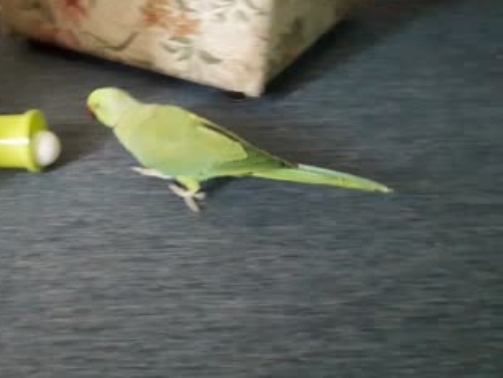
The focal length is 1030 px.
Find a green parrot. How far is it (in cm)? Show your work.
Position in the image: (200, 148)
Edges: (90, 113), (389, 190)
Size in the image = sqrt((389 - 90)**2 + (190 - 113)**2) = 309 px
Real size ~ 35.2 cm
Depth = focal length * real size / size in the image = 1030 * 35.2 / 309 = 117.3 cm
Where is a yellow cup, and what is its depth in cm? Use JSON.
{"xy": [20, 142], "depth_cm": 123.5}
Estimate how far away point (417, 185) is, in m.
1.199
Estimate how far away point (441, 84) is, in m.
1.413
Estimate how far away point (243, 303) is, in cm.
105.5
